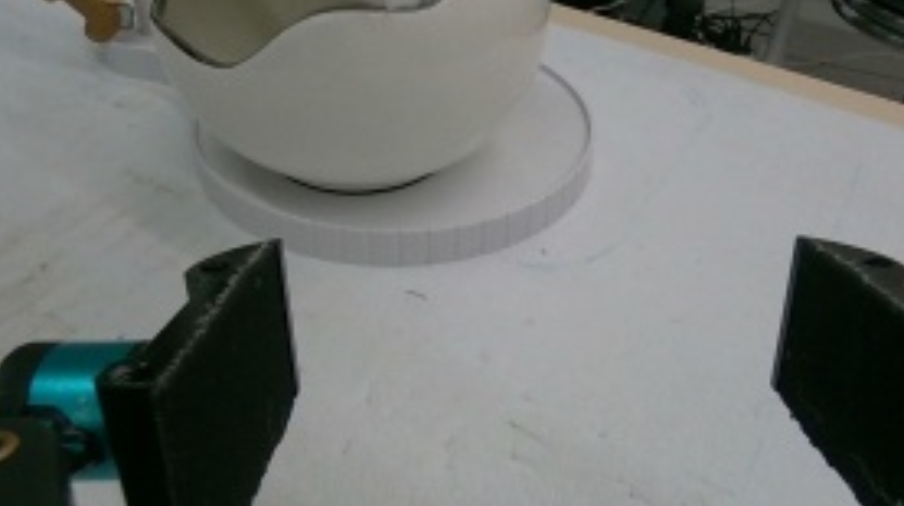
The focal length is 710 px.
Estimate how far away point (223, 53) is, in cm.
25.4
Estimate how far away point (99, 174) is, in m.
0.28
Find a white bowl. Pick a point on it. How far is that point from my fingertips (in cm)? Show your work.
Where the fingertips would meet: at (535, 363), depth: about 11.2 cm
White bowl: at (350, 96), depth: about 20.5 cm
Forward = object depth - fingertip depth = 20.5 - 11.2 = 9.3 cm
Right of the fingertips: about -4.6 cm
Down from the fingertips: about -7.2 cm
Total distance = sqrt(forward^2 + right^2 + down^2) = sqrt(9.3^2 + (-4.6)^2 + (-7.2)^2) = 12.6 cm
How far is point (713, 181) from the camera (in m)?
0.30
